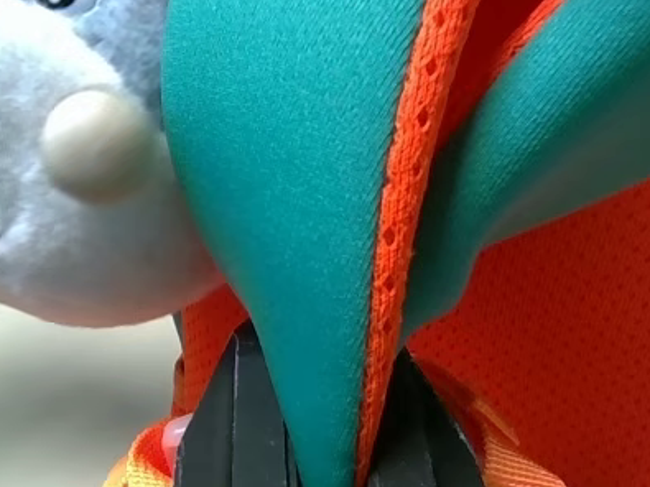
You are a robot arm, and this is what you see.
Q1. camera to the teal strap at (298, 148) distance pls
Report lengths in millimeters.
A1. Around 72 millimeters.

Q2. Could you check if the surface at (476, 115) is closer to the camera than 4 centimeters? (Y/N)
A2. N.

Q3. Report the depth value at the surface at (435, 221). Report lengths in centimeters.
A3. Around 7.5 centimeters.

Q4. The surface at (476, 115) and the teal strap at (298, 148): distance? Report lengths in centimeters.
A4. Around 1.9 centimeters.

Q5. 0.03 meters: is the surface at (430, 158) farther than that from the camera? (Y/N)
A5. Y.

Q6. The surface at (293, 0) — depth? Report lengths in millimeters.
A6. Around 70 millimeters.

